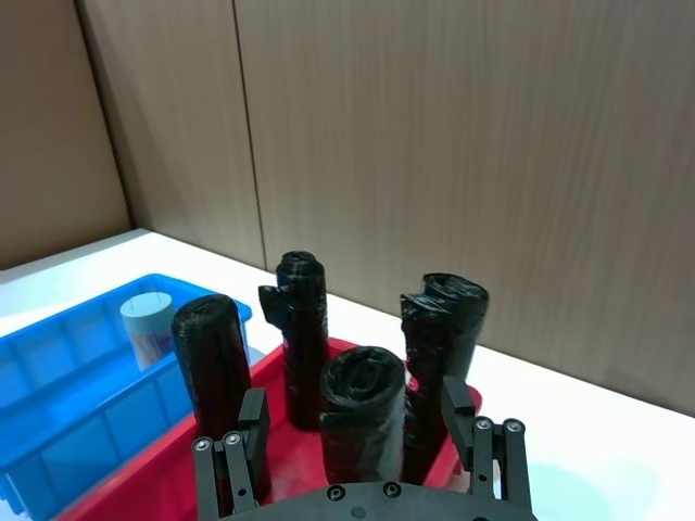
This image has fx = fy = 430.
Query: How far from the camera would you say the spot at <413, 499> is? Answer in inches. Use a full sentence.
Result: The depth of the spot at <413, 499> is 4.1 in.
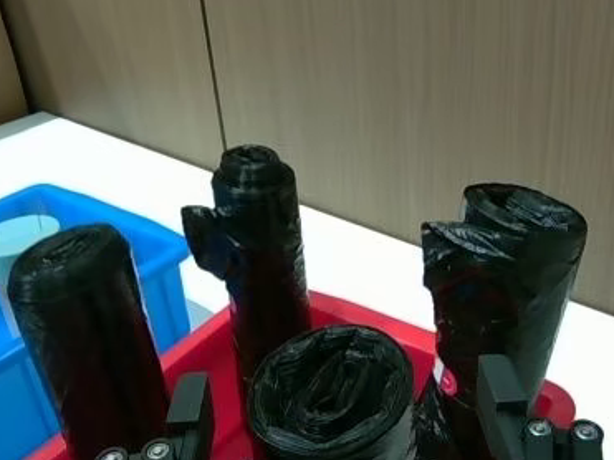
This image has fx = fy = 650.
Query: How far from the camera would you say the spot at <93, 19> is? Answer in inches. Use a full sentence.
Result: The depth of the spot at <93, 19> is 28.1 in.
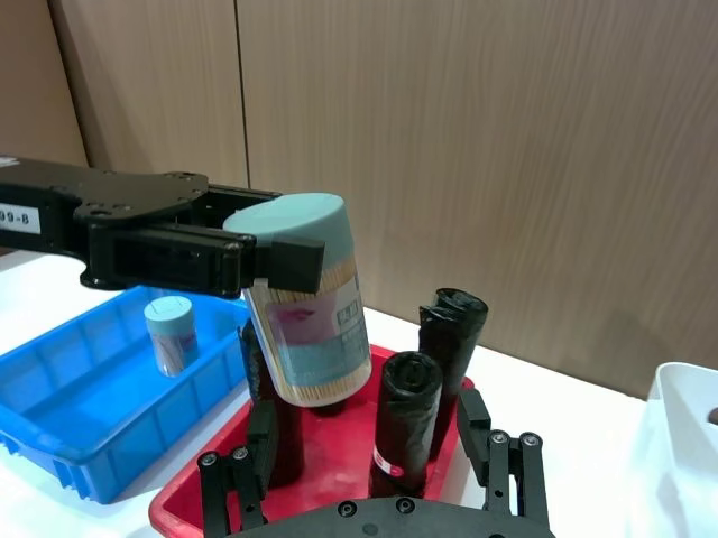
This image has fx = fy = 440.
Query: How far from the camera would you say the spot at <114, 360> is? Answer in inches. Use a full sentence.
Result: The depth of the spot at <114, 360> is 20.6 in.
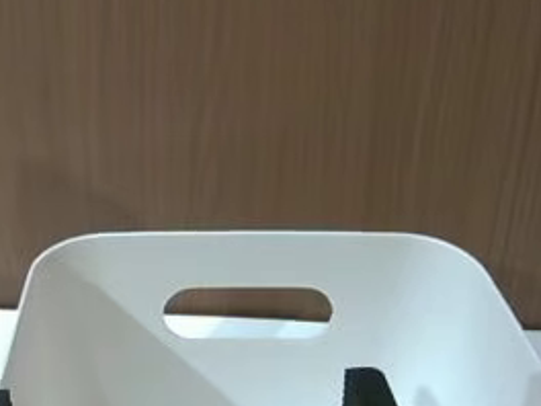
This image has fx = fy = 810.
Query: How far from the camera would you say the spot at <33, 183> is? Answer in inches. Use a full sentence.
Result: The depth of the spot at <33, 183> is 17.8 in.
